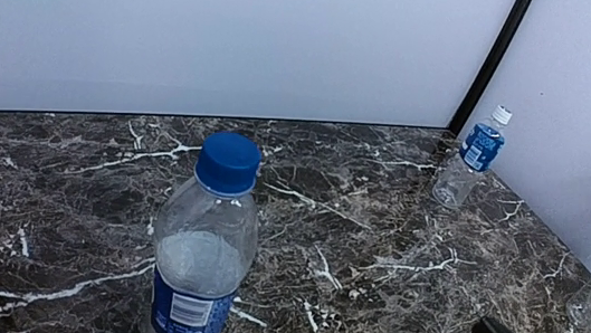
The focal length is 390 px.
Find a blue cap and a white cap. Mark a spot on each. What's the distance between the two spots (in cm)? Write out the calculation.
Blue cap: at (229, 159), depth ≈ 18.0 cm
White cap: at (501, 114), depth ≈ 58.9 cm
Difference across the image ≈ 37.6 cm
Depth difference = 58.9 − 18.0 = 40.9 cm
Straight-line distance = √(difference across the image² + depth difference²) = √(37.6² + 40.9²) = 55.6 cm
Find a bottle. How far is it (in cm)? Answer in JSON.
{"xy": [207, 222], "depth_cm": 18.8}
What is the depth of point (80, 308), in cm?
29.6
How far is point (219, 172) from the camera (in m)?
0.177
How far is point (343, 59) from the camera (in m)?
0.743
